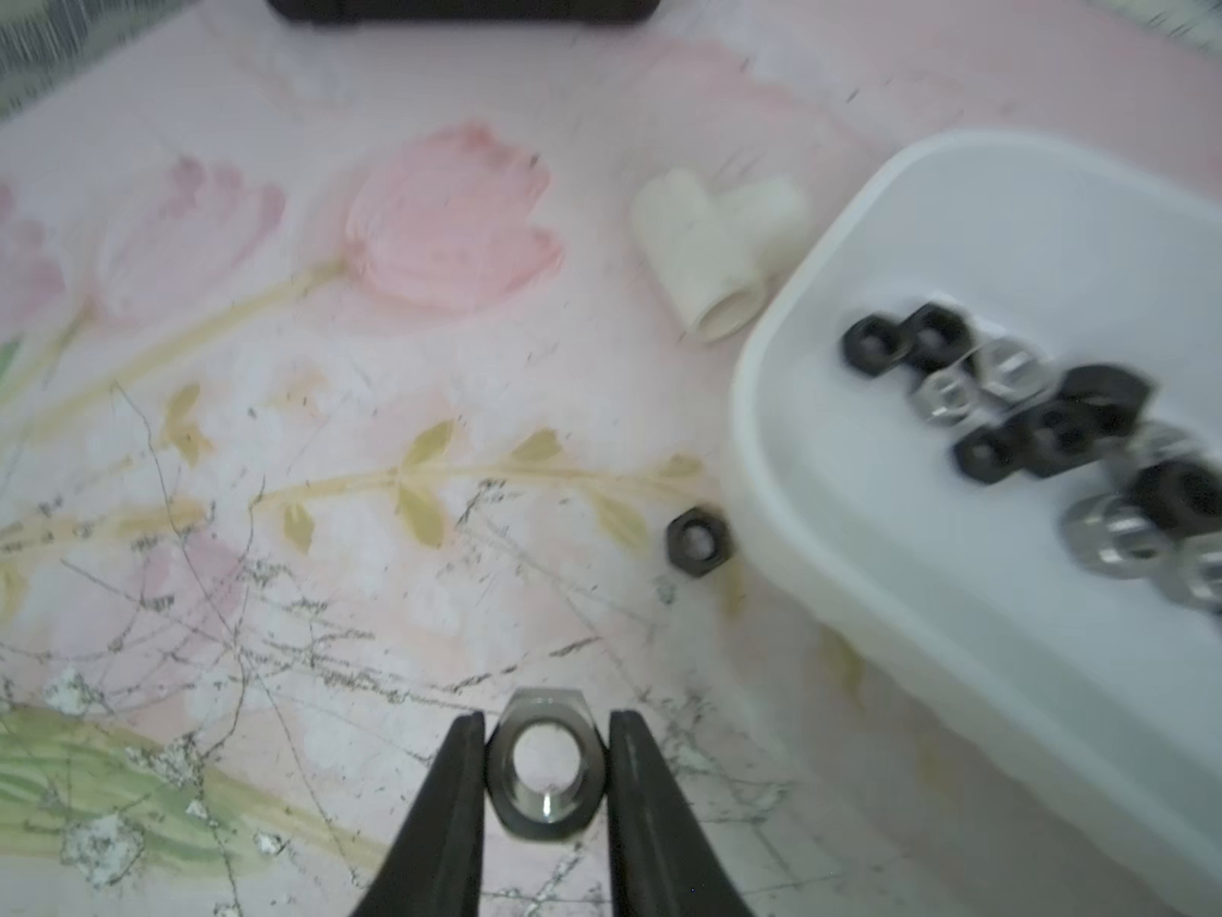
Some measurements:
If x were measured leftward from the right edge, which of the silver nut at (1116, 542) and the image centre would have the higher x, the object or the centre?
the centre
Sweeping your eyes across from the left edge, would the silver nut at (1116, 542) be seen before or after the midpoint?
after
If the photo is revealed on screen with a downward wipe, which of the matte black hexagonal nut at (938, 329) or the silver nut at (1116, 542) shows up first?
the matte black hexagonal nut
